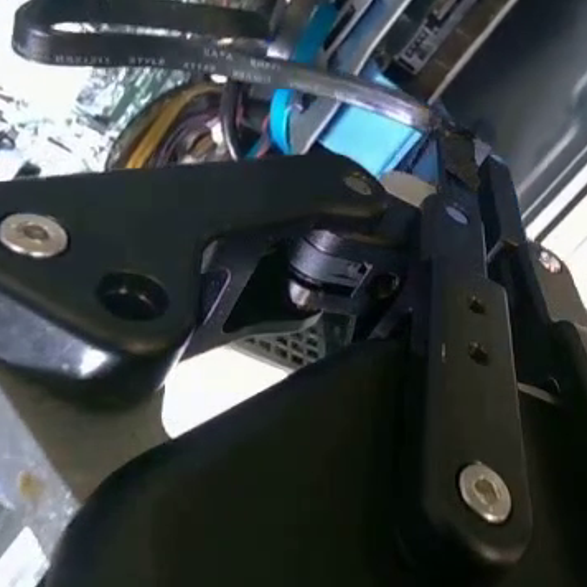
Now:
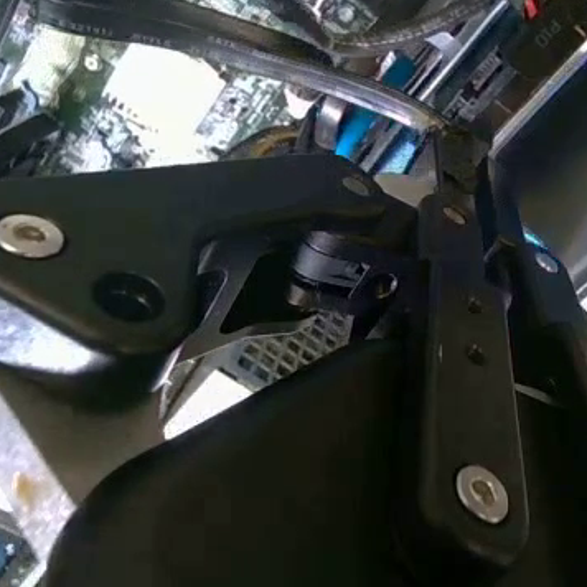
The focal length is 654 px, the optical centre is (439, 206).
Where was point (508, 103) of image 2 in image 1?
[468, 28]
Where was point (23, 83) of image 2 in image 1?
out of view
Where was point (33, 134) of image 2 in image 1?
out of view
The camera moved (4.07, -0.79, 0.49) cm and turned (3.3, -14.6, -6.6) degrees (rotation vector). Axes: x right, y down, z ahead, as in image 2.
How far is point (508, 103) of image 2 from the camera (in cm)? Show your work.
Match in image 1: (468, 28)
Lens distortion: small
Without the rotation = (468, 28) rotated by (-3.3, 14.6, 6.6) degrees = (658, 75)
Disparity in x = 658 - 508 = 150 px
Pixels from centre = 658 - 439 = 219 px
Depth = (focal length × move right - pixels from centre × move ahead) / disparity = (654 × 4.07 - 219 × 0.49) / 150 = (2661.78 - 107.31) / 150 = 2554.47 / 150 = 17.0 cm
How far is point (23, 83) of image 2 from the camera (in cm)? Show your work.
Match in image 1: out of view, so can't triangulate
Depth by eye ≈ 32.0 cm
